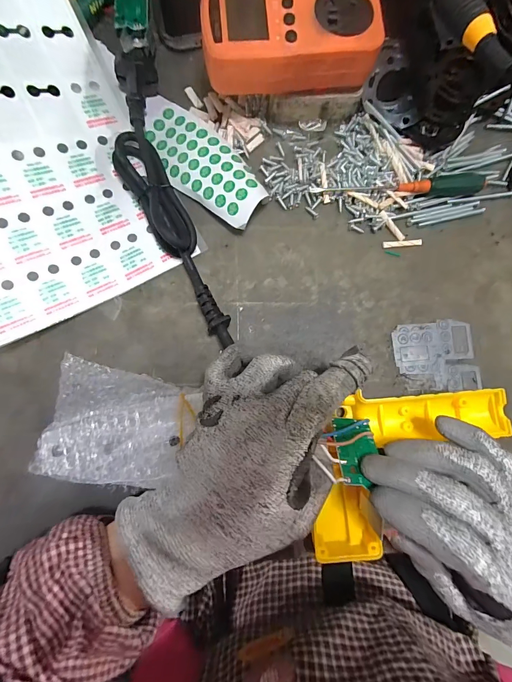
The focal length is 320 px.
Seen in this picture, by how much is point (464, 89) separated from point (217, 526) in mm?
393

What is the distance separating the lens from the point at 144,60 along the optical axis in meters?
0.26

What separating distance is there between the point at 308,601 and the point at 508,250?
39.1 cm

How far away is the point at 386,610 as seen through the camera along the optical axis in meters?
0.28

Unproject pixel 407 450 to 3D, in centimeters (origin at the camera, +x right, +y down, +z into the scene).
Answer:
(9.5, 6.9, 20.1)

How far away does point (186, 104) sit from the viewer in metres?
0.28

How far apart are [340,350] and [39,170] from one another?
274mm

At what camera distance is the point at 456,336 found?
27.3cm

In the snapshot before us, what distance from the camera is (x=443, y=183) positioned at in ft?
0.92

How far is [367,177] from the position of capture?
0.923 ft

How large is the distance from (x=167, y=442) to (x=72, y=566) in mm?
82

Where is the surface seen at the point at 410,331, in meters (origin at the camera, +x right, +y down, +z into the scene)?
(0.131, -0.008, 0.271)

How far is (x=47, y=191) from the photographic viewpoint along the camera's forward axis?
248 mm

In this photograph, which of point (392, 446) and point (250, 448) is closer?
point (250, 448)

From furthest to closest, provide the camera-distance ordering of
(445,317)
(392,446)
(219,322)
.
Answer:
(445,317) → (219,322) → (392,446)

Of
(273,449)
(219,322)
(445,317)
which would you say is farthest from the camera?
(445,317)

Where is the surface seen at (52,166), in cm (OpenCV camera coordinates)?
(-15.8, -13.6, 24.9)

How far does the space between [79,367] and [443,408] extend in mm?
267

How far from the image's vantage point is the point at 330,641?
249 millimetres

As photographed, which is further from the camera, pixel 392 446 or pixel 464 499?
pixel 392 446

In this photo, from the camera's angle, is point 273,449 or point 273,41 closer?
point 273,449

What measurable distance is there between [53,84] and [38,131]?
42mm

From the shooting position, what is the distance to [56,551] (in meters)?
0.18
